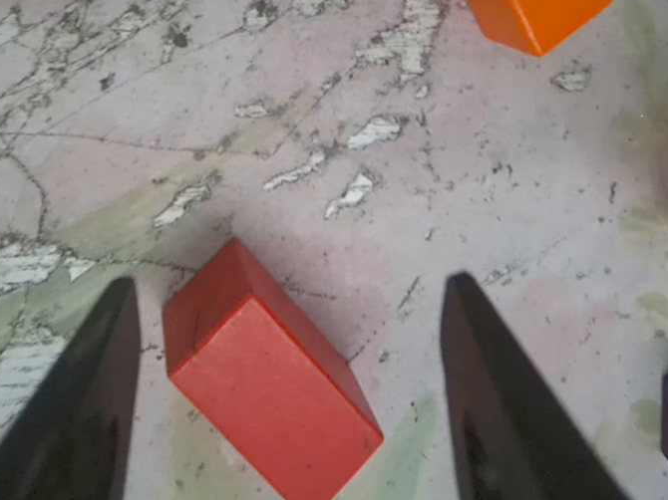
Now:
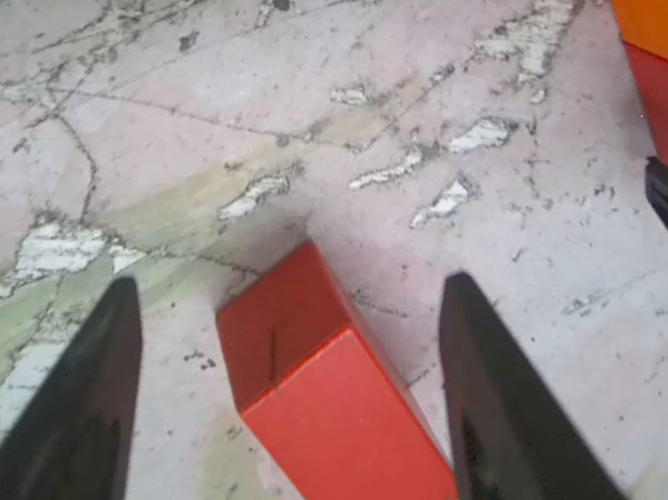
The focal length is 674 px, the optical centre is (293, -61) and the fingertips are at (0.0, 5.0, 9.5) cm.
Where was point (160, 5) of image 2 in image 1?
[80, 55]
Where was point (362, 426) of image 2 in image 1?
[298, 400]
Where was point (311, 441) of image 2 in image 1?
[255, 417]
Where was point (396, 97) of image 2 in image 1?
[292, 107]
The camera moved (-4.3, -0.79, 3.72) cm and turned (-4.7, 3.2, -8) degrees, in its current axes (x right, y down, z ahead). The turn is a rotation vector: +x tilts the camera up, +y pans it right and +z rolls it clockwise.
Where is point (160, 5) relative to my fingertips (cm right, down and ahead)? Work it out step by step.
Match in image 1: (80, 55)
Lens distortion: small
Corrected for the turn = (80, 55) rotated by (4.7, -3.2, 8) degrees = (30, -33)
Disparity in x = 30 − 160 = -130 px
Pixels from centre = 30 − 293 = -263 px
Depth = (focal length × move right − pixels from centre × move ahead) / disparity = (674 × (-4.3) − (-263) × 3.72) / (-130) = (-2898.2 − (-978.36)) / (-130) = -1919.84 / (-130) = 14.8 cm
Right of the camera = (x − centre x) × depth / focal length = (160 − 293) × 14.8 / 674 = -2.9 cm
Down from the camera = (y − centre y) × depth / focal length = (5 − (-61)) × 14.8 / 674 = 1.4 cm
From the fingertips = (right, down, depth) − fingertips = (-2.9, 1.4, 14.8) − (0.0, 5.0, 9.5) = (-2.9, -3.6, 5.3) cm
Is that point where the fingertips would close? no
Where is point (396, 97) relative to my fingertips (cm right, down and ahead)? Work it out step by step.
Match in image 1: (292, 107)
Lens distortion: small
Corrected for the turn = (292, 107) rotated by (4.7, -3.2, 8) degrees = (236, 45)
Disparity in x = 236 − 396 = -160 px
Pixels from centre = 236 − 293 = -57 px
Depth = (focal length × move right − pixels from centre × move ahead) / disparity = (674 × (-4.3) − (-57) × 3.72) / (-160) = (-2898.2 − (-212.04)) / (-160) = -2686.16 / (-160) = 16.8 cm
Right of the camera ≈ 2.6 cm
Down from the camera ≈ 3.7 cm
From the fingertips = (right, down, depth) − fingertips = (2.6, 3.7, 16.8) − (0.0, 5.0, 9.5) = (2.6, -1.3, 7.3) cm
Is that point where the fingertips would close? no
